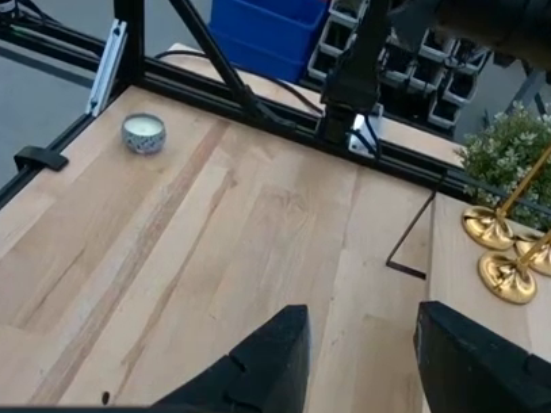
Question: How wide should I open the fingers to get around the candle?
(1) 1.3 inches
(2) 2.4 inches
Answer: 2

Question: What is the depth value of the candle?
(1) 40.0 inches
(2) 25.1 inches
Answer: 2

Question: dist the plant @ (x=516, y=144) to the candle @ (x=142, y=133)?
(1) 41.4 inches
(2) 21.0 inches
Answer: 2

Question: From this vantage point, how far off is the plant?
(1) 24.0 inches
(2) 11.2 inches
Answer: 1

